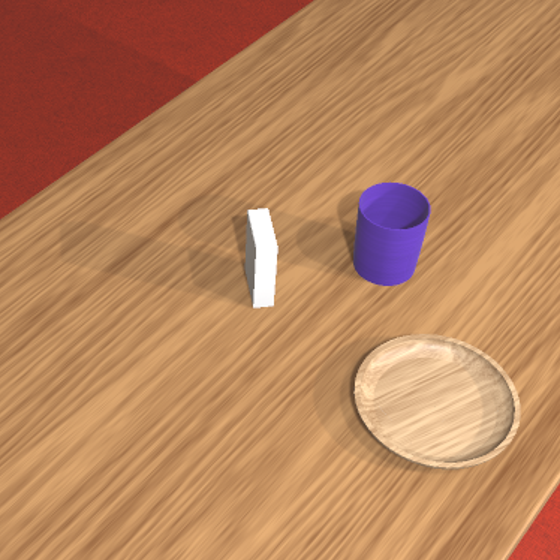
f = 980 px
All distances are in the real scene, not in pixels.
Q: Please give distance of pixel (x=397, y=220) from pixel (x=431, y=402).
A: 19 cm
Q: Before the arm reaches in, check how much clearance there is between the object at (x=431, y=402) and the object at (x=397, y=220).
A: 7 cm
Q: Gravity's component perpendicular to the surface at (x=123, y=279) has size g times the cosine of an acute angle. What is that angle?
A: 0°
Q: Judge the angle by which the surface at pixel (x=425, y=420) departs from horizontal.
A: 0°
